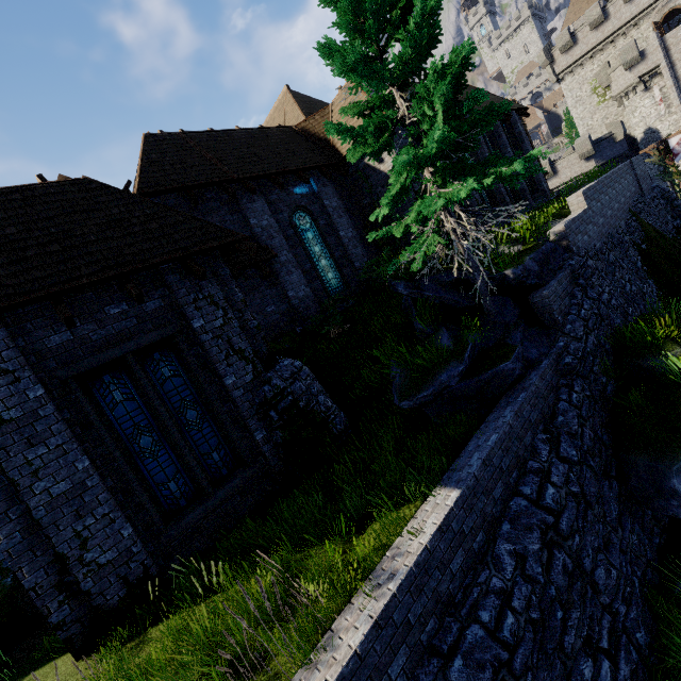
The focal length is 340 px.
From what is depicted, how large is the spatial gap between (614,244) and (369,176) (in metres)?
10.1

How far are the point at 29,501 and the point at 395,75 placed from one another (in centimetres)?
1121

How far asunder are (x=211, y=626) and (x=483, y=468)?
479 centimetres

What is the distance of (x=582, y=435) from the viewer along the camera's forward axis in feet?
24.0

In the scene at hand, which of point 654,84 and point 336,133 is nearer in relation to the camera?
point 336,133

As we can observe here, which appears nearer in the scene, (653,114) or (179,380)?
(179,380)

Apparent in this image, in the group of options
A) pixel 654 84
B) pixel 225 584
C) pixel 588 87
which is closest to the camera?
pixel 225 584

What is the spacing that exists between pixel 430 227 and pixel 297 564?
25.1 ft

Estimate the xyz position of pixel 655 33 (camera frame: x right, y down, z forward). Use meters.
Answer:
(30.17, -29.36, 32.56)

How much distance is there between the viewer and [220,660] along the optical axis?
451 cm

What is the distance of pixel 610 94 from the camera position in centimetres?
3903

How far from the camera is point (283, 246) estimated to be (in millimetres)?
13180

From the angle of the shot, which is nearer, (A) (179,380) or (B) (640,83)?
(A) (179,380)

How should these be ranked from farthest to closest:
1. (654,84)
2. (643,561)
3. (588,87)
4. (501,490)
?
1. (588,87)
2. (654,84)
3. (643,561)
4. (501,490)

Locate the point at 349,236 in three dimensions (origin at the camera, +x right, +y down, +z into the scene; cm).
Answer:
(41, -467, 1532)

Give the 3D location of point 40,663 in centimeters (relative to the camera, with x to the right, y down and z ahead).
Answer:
(-548, 591, 623)

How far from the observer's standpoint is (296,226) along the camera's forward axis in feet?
45.4

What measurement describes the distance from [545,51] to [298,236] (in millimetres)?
48091

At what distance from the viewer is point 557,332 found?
8836 millimetres

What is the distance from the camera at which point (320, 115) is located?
55.0 ft

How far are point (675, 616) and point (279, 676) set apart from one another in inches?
261

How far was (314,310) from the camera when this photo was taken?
13.4 meters

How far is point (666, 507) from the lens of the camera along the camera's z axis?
20.8 ft
